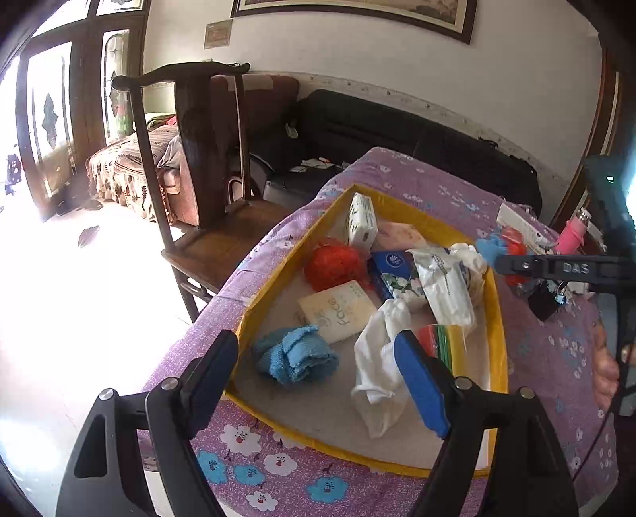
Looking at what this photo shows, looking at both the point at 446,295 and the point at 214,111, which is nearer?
the point at 446,295

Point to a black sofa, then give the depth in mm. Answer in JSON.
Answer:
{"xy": [398, 131], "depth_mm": 1336}

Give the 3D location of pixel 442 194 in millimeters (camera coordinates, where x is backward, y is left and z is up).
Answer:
(-544, -320, 186)

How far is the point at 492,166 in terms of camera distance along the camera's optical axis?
121.3 centimetres

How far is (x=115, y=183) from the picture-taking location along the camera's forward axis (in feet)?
4.54

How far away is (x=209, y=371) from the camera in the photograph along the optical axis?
0.08m

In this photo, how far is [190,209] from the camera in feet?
4.34

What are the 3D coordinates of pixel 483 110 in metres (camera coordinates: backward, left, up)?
(-1.164, -1.186, 1.115)

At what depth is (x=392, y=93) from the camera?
1.36 m

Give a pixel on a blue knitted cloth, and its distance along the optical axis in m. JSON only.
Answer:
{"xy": [296, 358], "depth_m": 0.143}

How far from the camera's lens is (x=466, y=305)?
0.21 m

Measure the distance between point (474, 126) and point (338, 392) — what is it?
192.0 cm

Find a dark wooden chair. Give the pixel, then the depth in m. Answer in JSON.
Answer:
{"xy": [207, 159], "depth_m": 0.616}

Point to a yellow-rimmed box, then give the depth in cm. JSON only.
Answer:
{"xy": [274, 275], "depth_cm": 19.1}

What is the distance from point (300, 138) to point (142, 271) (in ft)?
4.22

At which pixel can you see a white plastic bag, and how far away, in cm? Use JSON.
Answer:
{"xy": [445, 278], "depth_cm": 22.2}

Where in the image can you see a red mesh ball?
(332, 265)

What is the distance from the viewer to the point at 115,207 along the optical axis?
1.50m

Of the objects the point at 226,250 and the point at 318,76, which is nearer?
the point at 226,250

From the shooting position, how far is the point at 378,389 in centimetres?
13.7

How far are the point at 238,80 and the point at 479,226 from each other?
80.3 cm

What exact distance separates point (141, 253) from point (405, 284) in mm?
1540

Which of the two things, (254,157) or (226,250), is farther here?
(254,157)
